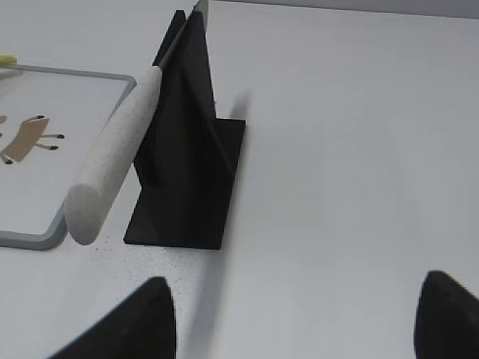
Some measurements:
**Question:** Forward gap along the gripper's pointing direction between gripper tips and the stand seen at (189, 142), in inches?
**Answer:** Something like 10.8 inches.

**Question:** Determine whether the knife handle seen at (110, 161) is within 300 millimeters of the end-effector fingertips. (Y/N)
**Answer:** Y

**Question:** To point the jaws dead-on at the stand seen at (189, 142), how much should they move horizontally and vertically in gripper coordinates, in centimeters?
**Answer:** To center the stand seen at (189, 142) on the tool axis, the gripper moves 8.2 centimeters to the left and 3.5 centimeters down.

